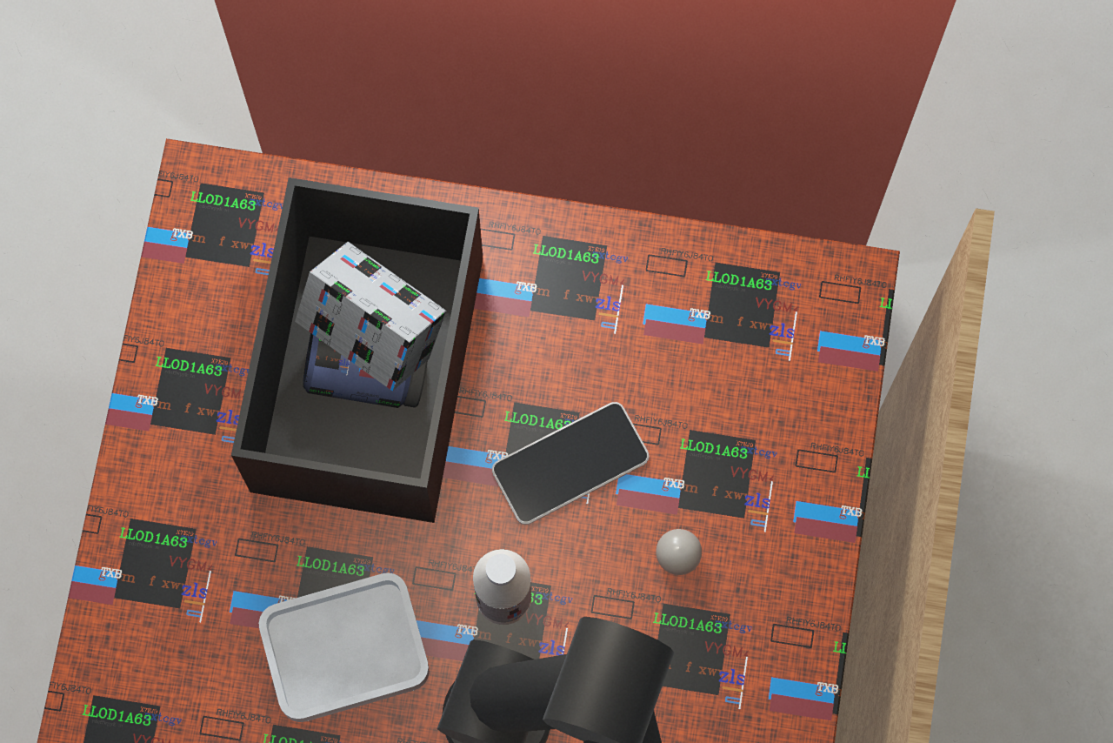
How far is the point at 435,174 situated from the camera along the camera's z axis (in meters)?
3.577

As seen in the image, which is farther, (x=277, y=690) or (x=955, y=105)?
(x=955, y=105)

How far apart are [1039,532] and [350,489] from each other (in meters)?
1.256

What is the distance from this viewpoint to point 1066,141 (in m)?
3.735

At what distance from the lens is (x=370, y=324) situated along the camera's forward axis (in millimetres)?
2662

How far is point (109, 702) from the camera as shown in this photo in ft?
8.961

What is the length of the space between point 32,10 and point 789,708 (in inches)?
66.96

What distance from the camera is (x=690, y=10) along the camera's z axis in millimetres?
2904

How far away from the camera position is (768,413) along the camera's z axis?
2814 millimetres

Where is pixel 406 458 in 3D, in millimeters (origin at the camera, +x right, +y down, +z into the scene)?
(-161, 93, 2798)

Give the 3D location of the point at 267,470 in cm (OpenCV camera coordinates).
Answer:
(-29.5, 10.1, 266.6)

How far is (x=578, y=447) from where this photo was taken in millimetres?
2795

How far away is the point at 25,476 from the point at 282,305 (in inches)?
38.82

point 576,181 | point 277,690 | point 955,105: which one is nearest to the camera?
point 277,690

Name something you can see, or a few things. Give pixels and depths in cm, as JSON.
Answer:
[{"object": "tray", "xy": [343, 647], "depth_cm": 274.3}, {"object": "box", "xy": [369, 316], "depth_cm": 265.7}]

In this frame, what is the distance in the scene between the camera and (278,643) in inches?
108.06

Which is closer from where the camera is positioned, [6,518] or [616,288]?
[616,288]

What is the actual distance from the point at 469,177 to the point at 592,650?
145.3cm
